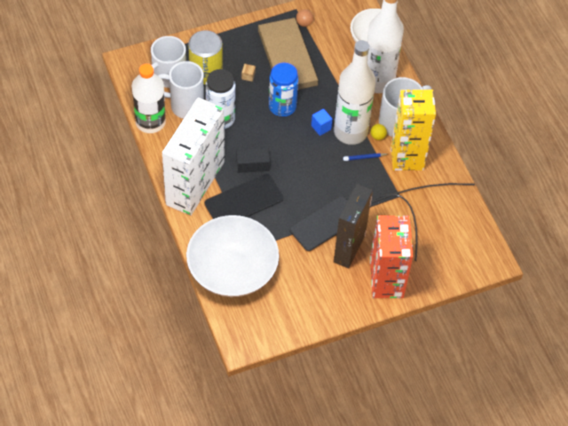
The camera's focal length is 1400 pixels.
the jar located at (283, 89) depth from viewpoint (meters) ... 3.0
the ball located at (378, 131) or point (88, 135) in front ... ball located at (378, 131)
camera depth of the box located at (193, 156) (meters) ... 2.8
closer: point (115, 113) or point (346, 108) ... point (346, 108)
